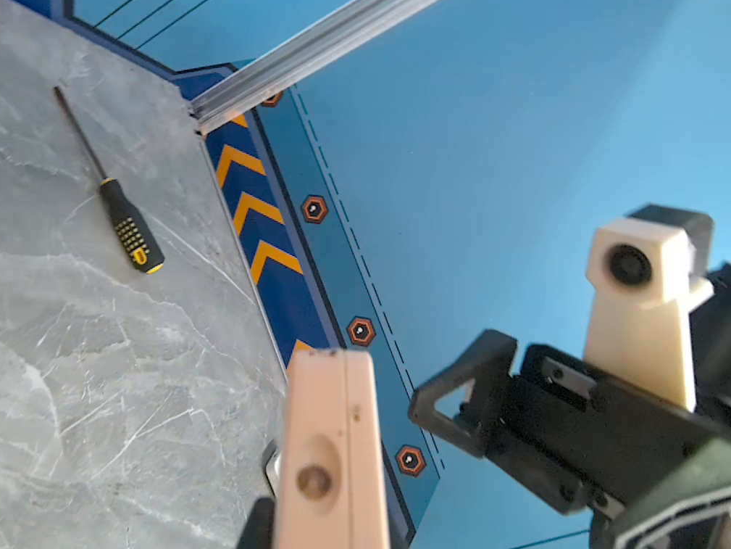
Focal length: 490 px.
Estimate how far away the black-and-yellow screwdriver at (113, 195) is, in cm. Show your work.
Actual size ≈ 19.5 cm
Edges: (56, 86), (153, 271)
Size in the image = √((153 - 56)² + (271 - 86)²) = 209 px
Distance = focal length · actual size / size in the image = 490 · 19.5 / 209 = 45.7 cm
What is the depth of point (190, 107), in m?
0.80
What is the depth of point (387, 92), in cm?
75.3
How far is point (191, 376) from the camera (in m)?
0.51
